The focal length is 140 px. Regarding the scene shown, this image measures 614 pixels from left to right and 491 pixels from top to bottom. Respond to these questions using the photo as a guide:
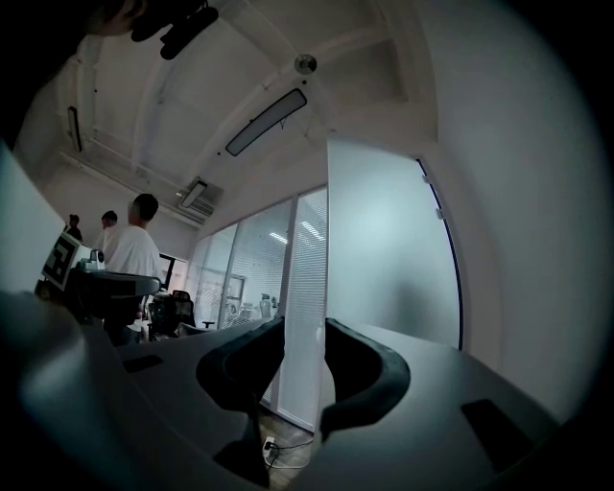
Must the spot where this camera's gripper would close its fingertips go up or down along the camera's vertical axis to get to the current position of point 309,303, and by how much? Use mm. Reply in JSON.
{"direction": "down", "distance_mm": 438}

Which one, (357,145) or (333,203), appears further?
(357,145)

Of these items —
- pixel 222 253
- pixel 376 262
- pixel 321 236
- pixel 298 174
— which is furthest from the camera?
pixel 222 253

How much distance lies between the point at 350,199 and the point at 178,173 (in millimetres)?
4238

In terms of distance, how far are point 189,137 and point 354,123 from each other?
2890 millimetres

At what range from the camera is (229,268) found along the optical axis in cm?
211.9

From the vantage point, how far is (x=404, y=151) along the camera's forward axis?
104.5 cm

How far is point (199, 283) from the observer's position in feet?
9.364

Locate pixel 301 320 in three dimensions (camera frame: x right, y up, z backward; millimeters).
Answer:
(-34, -645, -1146)

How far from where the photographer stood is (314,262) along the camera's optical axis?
1.264 meters

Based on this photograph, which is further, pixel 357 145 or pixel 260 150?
pixel 260 150

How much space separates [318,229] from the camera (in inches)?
52.83

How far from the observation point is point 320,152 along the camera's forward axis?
1.699 m

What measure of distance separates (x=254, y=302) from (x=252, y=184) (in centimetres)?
213.5

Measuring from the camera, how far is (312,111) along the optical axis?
1.724 meters

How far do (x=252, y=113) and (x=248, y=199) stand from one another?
4.722ft

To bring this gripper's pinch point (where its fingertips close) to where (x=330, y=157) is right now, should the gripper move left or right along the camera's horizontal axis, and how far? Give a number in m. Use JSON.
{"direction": "right", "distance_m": 0.145}

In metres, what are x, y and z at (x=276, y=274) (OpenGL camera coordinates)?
(-0.300, -0.313, -1.474)

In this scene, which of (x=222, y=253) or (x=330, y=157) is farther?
(x=222, y=253)

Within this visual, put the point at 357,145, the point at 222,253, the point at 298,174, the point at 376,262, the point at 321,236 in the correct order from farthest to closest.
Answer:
the point at 222,253, the point at 298,174, the point at 321,236, the point at 357,145, the point at 376,262

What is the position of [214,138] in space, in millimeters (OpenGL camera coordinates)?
(-1663, 1937, -2041)

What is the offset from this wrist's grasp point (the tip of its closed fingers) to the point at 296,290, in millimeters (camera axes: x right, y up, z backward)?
(-72, -357, -1168)

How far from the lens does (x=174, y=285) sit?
369.2 cm

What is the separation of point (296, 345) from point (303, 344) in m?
0.075

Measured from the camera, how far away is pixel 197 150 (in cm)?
222.4

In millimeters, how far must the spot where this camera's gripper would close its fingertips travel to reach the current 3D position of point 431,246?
928

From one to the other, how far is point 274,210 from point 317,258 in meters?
0.969
